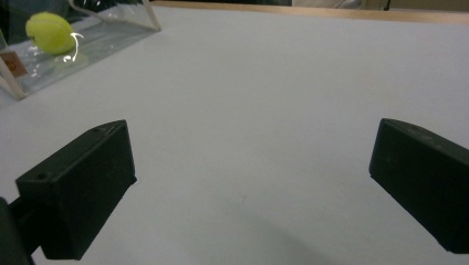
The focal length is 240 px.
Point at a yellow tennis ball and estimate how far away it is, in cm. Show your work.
Position in the image: (52, 31)
Edges: (37, 47), (64, 19)
Apparent size = √((64 − 37)² + (47 − 19)²) = 39 px
True size ≈ 6.7 cm
Distance from the camera = focal length × true size ÷ apparent size = 240 × 6.7 ÷ 39 = 41.2 cm
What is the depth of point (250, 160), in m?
0.188
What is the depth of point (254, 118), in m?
0.224
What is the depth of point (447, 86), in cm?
21.4
